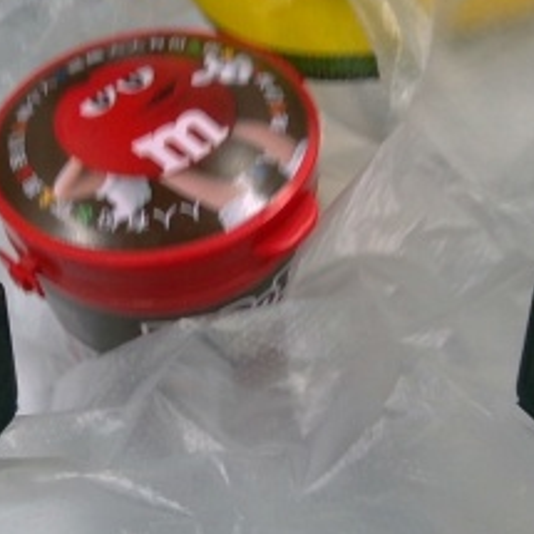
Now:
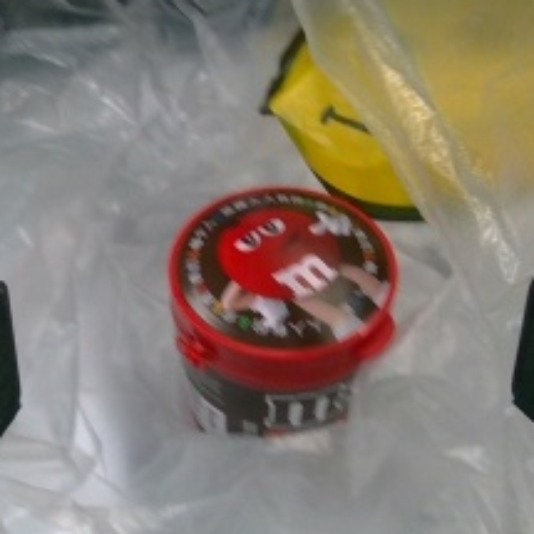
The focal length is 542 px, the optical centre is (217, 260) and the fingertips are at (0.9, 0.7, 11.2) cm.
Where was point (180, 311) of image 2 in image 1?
out of view
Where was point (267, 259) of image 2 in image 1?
[125, 123]
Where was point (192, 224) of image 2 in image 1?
[26, 87]
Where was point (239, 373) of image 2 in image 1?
[91, 294]
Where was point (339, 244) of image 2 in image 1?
[233, 95]
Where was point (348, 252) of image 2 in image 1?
[247, 103]
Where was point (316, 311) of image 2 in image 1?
[195, 189]
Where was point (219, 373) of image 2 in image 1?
[66, 296]
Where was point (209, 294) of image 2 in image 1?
[36, 180]
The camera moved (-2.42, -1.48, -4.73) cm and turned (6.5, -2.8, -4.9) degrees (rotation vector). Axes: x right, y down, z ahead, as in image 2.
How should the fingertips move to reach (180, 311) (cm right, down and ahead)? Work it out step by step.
In image 1: out of view, so can't triangulate
Depth: about 14.6 cm
Right of the camera = (x - centre x) * depth / focal length = (180 - 217) * 14.6 / 542 = -1.0 cm
Down from the camera = (y - centre y) * depth / focal length = (311 - 260) * 14.6 / 542 = 1.4 cm
From the fingertips = (right, down, depth) - fingertips = (-1.0, 1.4, 14.6) - (0.9, 0.7, 11.2) = (-1.9, 0.7, 3.4) cm
Between the fingers? no
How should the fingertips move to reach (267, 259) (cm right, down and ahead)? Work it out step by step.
In image 1: (125, 123)
Lens distortion: small
Corrected for the turn = (125, 123) rotated by (-6.5, 2.8, 4.9) degrees = (163, 182)
Parallax in x = 163 - 267 = -104 px
Pixels from centre = 163 - 217 = -54 px
Depth = (focal length * move right - pixels from centre * move ahead) / parallax = (542 * (-2.42) - (-54) * (-4.73)) / (-104) = (-1311.64 - 255.42) / (-104) = -1567.06 / (-104) = 15.1 cm
Right of the camera = (x - centre x) * depth / focal length = (267 - 217) * 15.1 / 542 = 1.4 cm
Down from the camera = (y - centre y) * depth / focal length = (259 - 260) * 15.1 / 542 = 0.0 cm
From the fingertips = (right, down, depth) - fingertips = (1.4, 0.0, 15.1) - (0.9, 0.7, 11.2) = (0.5, -0.7, 3.9) cm
Between the fingers? no
